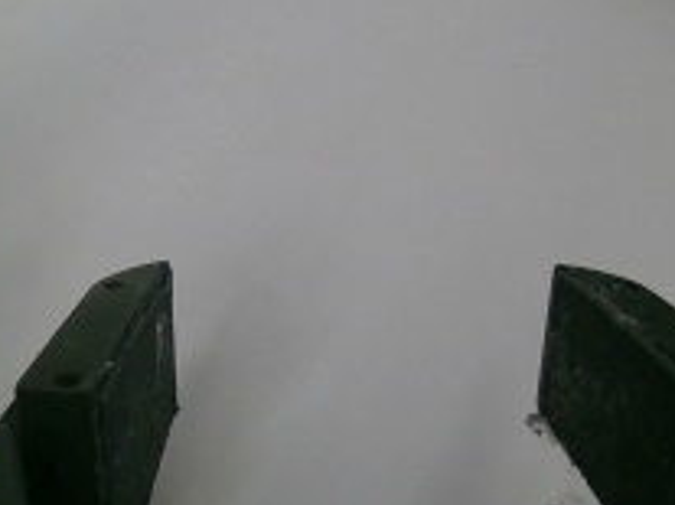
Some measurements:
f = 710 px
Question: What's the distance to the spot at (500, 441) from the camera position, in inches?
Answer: roughly 6.3 in

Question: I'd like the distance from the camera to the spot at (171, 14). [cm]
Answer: roughly 17.6 cm

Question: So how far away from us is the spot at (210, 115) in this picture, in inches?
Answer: roughly 6.6 in

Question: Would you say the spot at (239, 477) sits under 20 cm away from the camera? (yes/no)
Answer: yes

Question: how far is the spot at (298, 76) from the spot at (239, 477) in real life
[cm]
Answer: roughly 10.1 cm

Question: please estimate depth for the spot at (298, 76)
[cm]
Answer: roughly 18.3 cm

